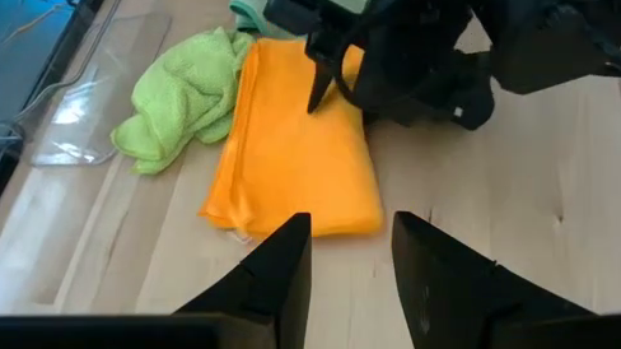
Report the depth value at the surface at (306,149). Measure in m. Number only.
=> 0.354
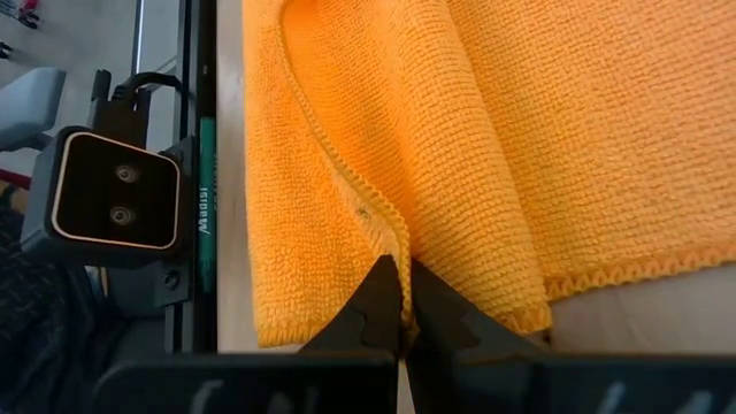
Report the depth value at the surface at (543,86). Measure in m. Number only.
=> 0.107
